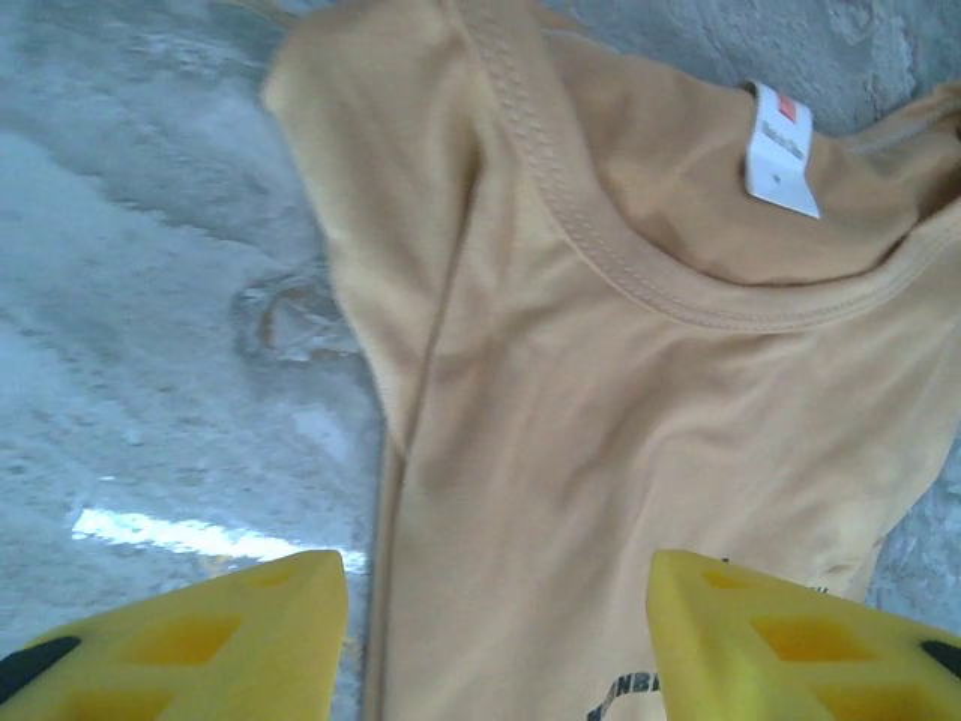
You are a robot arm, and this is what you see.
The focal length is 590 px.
How should I move — left/right, up/down — so the gripper aims at the smooth white label?
1. 7.3 cm left, 5.6 cm up
2. 7.3 cm right, 5.6 cm up
3. 7.3 cm right, 5.6 cm down
4. 7.3 cm left, 5.6 cm down
2
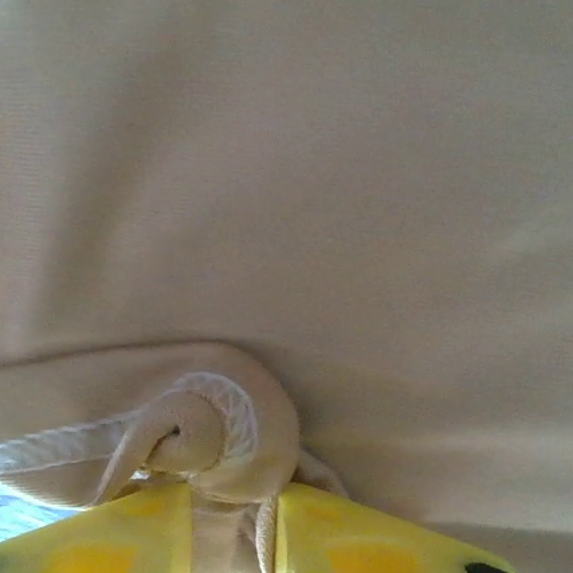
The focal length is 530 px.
How should I move — left/right, up/down — so the gripper aims at the white cover @ (89,393)?
1. 2.4 cm left, 2.2 cm up
2. 2.4 cm right, 2.2 cm up
3. 2.4 cm left, 2.2 cm down
4. 2.4 cm right, 2.2 cm down
1
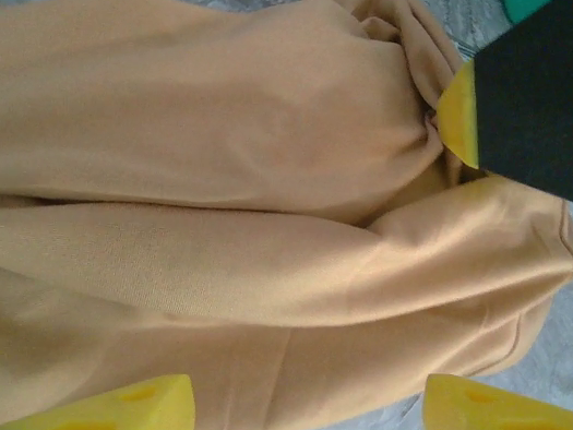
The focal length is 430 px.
How should I move — left/right, up/down — so the gripper aims at the cloth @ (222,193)?
1. 2.8 cm right, 2.5 cm down
2. 2.8 cm left, 2.5 cm up
3. 2.8 cm right, 2.5 cm up
4. 2.8 cm left, 2.5 cm down
2
